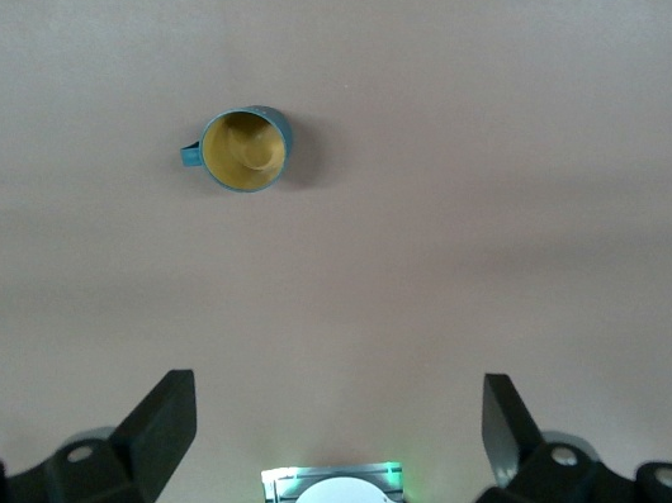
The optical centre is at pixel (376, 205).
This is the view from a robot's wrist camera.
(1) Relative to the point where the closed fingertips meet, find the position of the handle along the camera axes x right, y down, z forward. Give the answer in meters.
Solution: (-0.172, -0.111, 0.319)
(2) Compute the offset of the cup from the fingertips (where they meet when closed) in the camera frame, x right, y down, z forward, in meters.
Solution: (-0.141, -0.128, 0.400)
